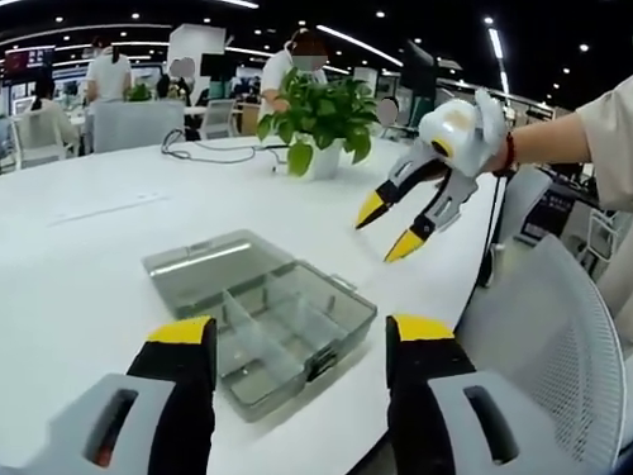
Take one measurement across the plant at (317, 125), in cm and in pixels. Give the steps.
Real size ≈ 29.1 cm
Edges: (267, 116), (370, 135)
Size in the image = √((370 − 267)² + (135 − 116)²) = 105 px
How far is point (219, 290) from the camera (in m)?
0.268
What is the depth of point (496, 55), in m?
3.775
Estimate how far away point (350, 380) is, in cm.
20.8
